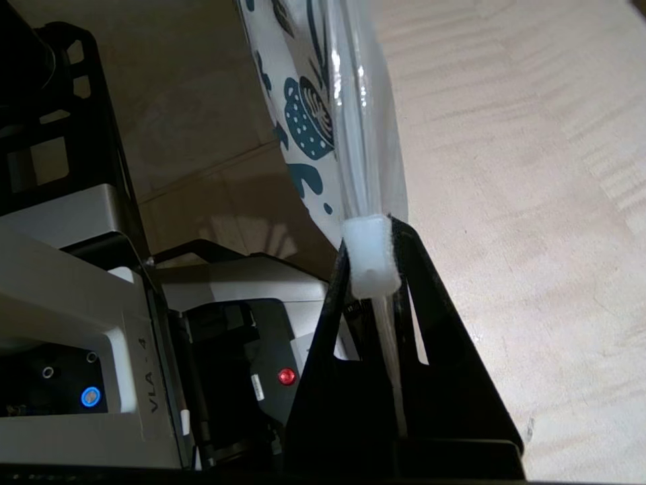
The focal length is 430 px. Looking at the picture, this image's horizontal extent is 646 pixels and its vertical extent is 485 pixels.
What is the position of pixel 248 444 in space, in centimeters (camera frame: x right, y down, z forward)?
(-12.4, 34.0, 73.3)

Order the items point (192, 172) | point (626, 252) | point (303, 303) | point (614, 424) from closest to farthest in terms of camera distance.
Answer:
point (614, 424) → point (626, 252) → point (303, 303) → point (192, 172)

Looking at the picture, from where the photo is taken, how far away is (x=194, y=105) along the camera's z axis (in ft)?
4.125

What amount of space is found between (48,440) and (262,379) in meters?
0.520

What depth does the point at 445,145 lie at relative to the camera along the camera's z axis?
0.764ft

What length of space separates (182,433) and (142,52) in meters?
1.328

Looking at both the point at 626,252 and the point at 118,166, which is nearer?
the point at 626,252

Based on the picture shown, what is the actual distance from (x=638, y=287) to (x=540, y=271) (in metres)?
0.044

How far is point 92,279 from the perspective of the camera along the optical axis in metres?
0.319

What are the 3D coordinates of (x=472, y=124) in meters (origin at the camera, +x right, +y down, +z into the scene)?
(0.083, -0.065, 0.235)

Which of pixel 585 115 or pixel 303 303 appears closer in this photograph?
pixel 585 115

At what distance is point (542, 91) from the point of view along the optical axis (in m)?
0.235

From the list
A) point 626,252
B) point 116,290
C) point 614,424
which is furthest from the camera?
point 116,290

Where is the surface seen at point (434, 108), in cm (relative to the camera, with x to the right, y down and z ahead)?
(6.3, -7.6, 24.2)

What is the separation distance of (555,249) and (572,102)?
8.8 cm

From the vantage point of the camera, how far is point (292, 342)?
2.386 feet

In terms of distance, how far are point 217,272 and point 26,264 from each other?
545 millimetres

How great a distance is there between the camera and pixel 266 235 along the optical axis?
3.533 ft

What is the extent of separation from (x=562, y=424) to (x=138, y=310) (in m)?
0.324

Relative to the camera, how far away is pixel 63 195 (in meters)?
0.421

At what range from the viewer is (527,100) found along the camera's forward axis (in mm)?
235

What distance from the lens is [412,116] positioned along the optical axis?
24.2cm
